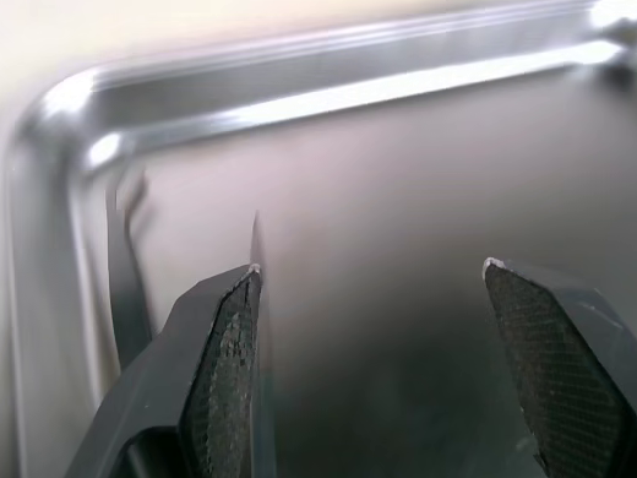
The distance from the camera to pixel (x=557, y=353) is 3 inches.
The camera is separated from pixel (x=245, y=336) by 3 inches.
Pixel (x=543, y=352) lies at roughly 3 inches from the camera.
Comparing pixel (x=569, y=20) and pixel (x=91, y=314), the more distant object is pixel (x=569, y=20).
The depth of pixel (x=469, y=72) is 9 inches.
distance from pixel (x=557, y=353) to pixel (x=469, y=72) is roughly 7 inches
